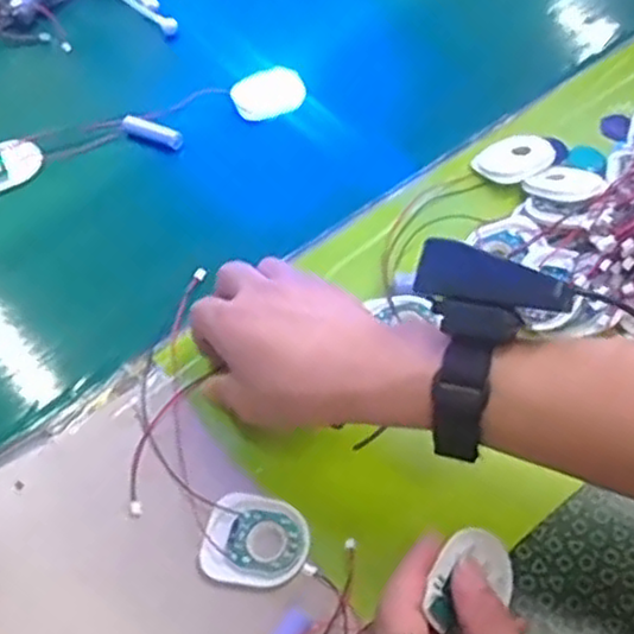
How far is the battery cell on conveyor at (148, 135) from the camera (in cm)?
65.7
